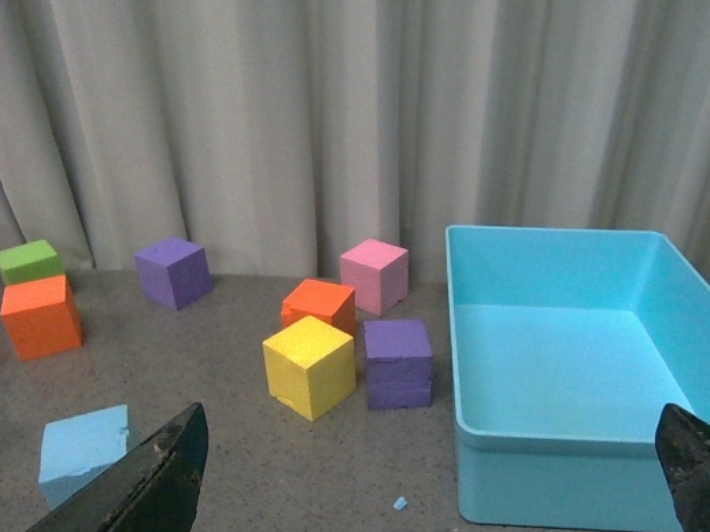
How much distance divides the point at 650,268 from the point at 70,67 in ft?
2.227

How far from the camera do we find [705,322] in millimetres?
476

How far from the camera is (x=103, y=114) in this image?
644mm

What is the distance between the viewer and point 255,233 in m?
0.718

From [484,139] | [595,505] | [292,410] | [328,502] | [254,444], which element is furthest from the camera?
[484,139]

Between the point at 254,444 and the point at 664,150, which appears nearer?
the point at 254,444

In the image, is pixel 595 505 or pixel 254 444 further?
pixel 254 444

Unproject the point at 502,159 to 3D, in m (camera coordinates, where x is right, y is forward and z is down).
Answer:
(0.181, 0.671, -0.130)

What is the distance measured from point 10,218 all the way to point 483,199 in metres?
0.620

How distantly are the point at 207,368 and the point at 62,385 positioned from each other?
0.141m

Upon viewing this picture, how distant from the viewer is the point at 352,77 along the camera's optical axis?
0.621 metres

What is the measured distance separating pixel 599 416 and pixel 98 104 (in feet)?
2.048

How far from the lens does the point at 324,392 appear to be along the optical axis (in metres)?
0.482

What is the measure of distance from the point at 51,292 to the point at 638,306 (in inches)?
25.66

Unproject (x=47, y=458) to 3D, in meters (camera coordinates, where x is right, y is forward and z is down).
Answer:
(-0.214, 0.379, 0.134)

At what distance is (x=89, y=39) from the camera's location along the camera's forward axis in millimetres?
604

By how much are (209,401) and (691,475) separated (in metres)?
0.479

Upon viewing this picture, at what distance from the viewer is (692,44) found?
59.6 cm

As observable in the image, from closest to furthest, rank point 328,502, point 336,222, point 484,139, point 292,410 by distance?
point 328,502 → point 292,410 → point 484,139 → point 336,222

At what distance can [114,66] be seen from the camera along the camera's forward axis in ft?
2.037

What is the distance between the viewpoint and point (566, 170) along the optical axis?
0.662 m

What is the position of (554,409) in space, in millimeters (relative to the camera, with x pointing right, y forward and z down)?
(182, 485, 131)

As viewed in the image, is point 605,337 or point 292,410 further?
point 605,337
